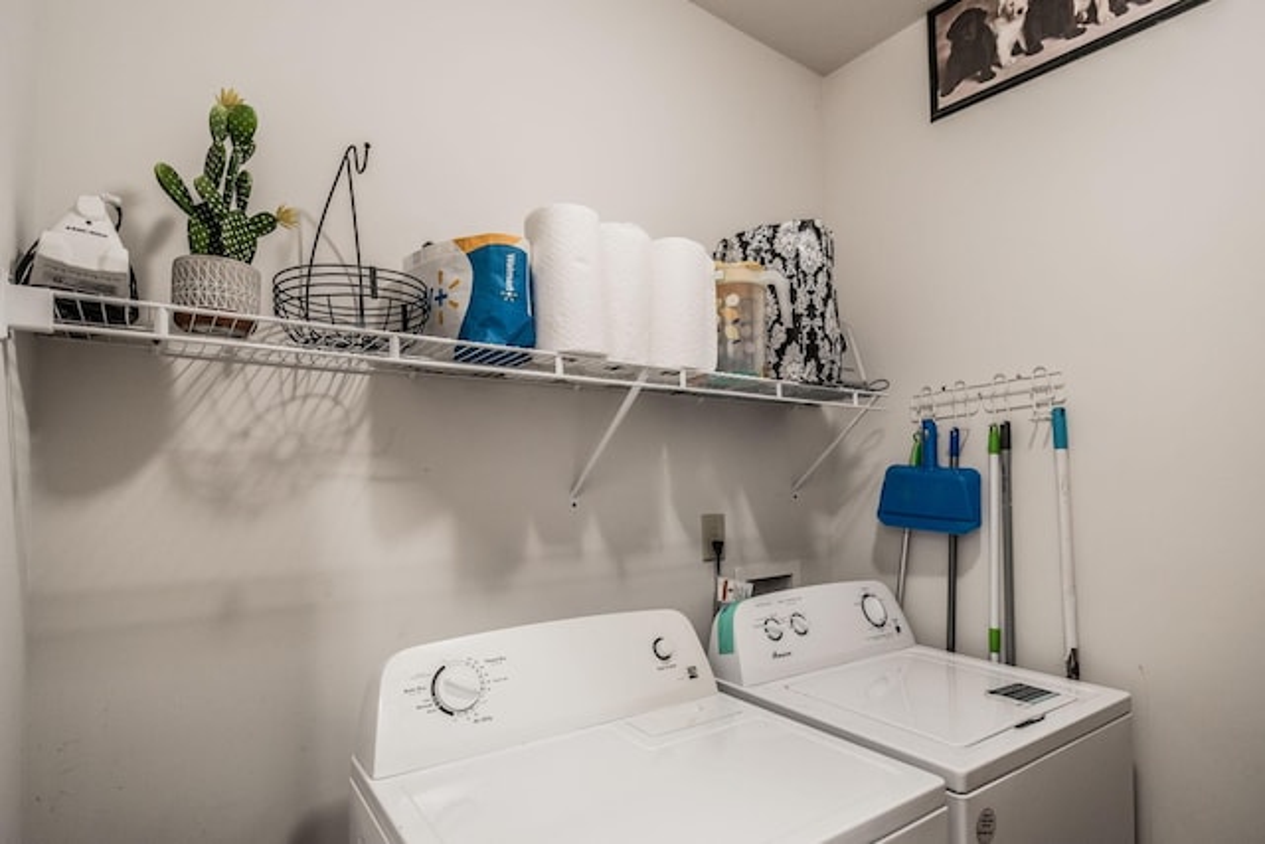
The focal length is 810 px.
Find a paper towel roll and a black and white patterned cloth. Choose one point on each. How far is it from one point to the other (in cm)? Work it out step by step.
Paper towel roll: at (568, 279), depth ~ 145.4 cm
Black and white patterned cloth: at (809, 297), depth ~ 190.3 cm
Offset across the image ~ 53.2 cm
Depth offset = 190.3 - 145.4 = 44.9 cm
Distance = sqrt(offset across the image**2 + depth offset**2) = sqrt(53.2**2 + 44.9**2) = 69.6 cm
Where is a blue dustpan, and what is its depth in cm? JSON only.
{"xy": [931, 495], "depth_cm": 203.8}
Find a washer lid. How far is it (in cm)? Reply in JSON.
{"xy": [935, 696], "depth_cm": 162.9}
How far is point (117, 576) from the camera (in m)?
1.32
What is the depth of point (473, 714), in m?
1.38
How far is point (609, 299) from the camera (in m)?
1.53
